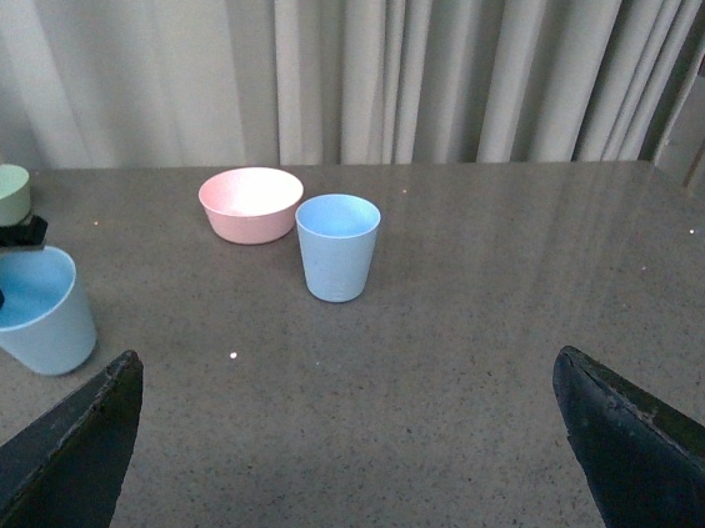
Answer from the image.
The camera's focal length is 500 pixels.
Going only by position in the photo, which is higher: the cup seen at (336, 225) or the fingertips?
the cup seen at (336, 225)

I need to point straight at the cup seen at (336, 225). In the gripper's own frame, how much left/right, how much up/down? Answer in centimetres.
right 2.2, then down 15.7

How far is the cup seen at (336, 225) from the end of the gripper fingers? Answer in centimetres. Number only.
40.0

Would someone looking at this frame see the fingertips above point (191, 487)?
yes

